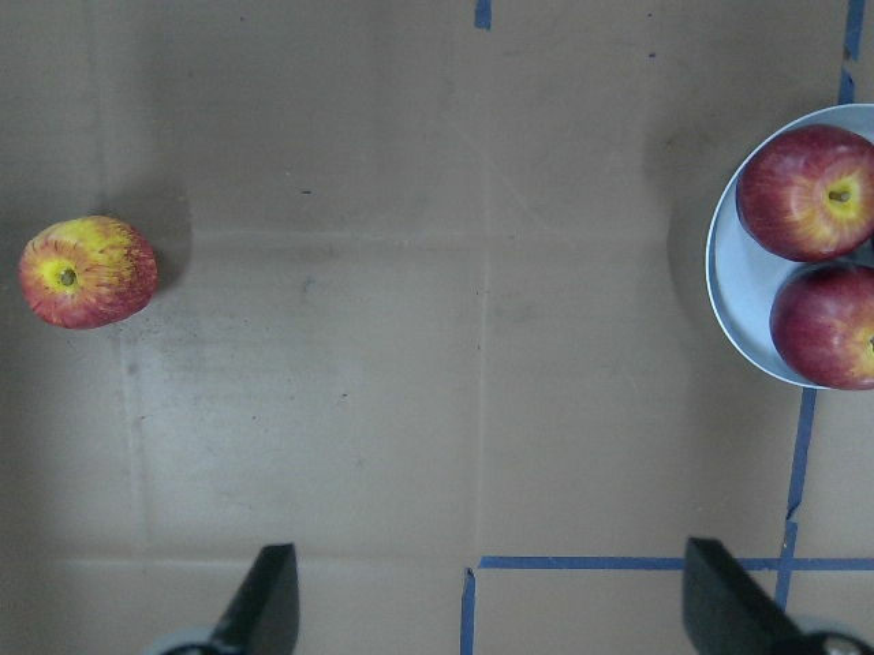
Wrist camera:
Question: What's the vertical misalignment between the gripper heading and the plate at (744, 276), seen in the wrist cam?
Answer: 2.7 inches up

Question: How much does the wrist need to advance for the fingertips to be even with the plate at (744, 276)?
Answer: About 10.3 inches

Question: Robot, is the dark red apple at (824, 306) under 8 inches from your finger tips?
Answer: No

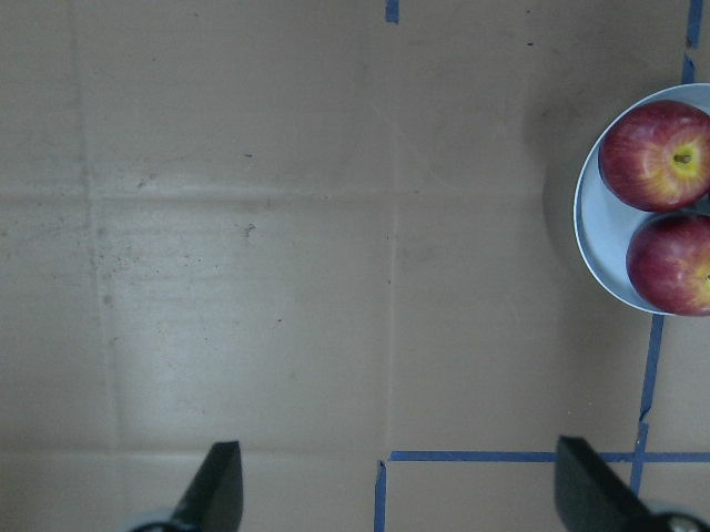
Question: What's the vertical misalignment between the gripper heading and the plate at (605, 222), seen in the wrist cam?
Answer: 2.8 inches up

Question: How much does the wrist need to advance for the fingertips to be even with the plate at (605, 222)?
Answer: About 10.2 inches

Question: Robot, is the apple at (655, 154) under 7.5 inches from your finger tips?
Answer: No

